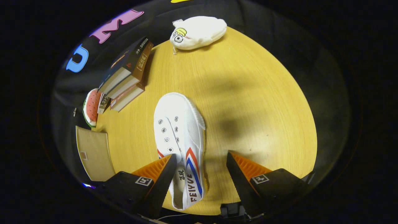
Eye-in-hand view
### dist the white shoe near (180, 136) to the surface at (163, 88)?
7.0 inches

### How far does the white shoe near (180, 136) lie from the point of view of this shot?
5.9 inches

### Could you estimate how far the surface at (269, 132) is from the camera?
6.1 inches

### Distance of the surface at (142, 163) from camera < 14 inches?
yes

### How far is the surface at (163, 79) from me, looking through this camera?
10.5 inches

